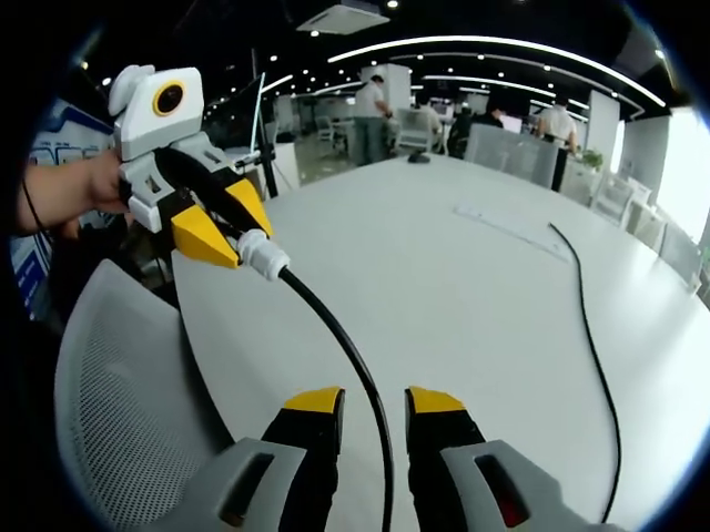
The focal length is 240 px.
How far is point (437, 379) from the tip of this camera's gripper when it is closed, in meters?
0.118

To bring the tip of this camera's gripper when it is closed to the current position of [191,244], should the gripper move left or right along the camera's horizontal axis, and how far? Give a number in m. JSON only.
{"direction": "left", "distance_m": 0.102}

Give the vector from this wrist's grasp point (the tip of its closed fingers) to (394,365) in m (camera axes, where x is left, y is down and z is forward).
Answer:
(-0.026, 0.031, 0.103)

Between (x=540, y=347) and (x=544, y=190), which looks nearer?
(x=540, y=347)

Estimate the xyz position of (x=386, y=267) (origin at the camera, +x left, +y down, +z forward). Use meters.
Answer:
(-0.032, -0.012, 0.353)

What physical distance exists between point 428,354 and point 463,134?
259.2cm

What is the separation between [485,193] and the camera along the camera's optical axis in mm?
617

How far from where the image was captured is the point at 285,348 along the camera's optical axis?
248mm

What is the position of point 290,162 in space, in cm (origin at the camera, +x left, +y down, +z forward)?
(65.1, -97.6, 178.3)

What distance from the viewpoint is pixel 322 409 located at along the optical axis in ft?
0.259

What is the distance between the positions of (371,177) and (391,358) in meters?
0.631

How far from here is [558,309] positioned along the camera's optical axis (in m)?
0.261

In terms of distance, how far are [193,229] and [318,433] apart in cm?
11.7

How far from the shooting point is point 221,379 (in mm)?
210

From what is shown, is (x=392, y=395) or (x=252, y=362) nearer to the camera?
(x=392, y=395)

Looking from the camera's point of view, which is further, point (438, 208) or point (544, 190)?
point (544, 190)

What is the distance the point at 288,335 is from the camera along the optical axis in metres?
0.263

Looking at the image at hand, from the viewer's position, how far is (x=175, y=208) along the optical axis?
10.2 cm

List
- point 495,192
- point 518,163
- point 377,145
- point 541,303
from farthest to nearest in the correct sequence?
point 377,145
point 518,163
point 495,192
point 541,303

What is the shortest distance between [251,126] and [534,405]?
2.606ft

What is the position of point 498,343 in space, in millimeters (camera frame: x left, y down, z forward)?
(-156, 79, 236)

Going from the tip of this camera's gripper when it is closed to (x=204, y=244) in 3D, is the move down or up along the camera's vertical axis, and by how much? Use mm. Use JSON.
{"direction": "up", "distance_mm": 78}

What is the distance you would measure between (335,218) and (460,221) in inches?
10.65

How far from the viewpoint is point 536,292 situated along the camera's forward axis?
0.293m

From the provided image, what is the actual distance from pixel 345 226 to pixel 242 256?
362 mm

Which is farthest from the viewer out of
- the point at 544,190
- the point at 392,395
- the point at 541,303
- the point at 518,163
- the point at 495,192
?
the point at 518,163

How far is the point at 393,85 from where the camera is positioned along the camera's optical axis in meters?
3.806
